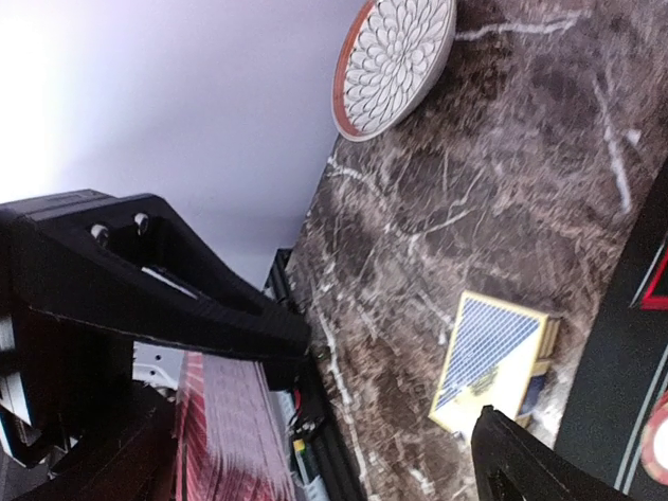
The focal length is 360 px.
**Question:** Give me the depth of the spot at pixel (466, 142). Answer in inches.
**Answer:** 10.3 inches.

**Question:** Tell me whether the spot at pixel (522, 22) is closer to the camera than the spot at pixel (98, 159). Reply YES or NO.
**Answer:** YES.

**Question:** Give me the depth of the spot at pixel (518, 194). Answer in inches.
**Answer:** 8.4 inches.

**Question:** Tell me if the spot at pixel (294, 101) is nearer to the camera than 30 inches. Reply YES or NO.
**Answer:** YES.

**Question:** Please report the distance between the lens and the spot at pixel (445, 29). Answer in inches.
**Answer:** 9.2 inches.

**Question:** how far apart the spot at pixel (466, 358) and the spot at pixel (294, 101)
Answer in inches.
**Answer:** 15.8 inches.

**Question:** From the camera, how far is the spot at pixel (466, 358) (inches)?
**Answer:** 8.2 inches.

**Question:** Measure the straight-line distance from the spot at pixel (445, 29) to the spot at pixel (466, 142). Answer in inches.
**Answer:** 3.6 inches.

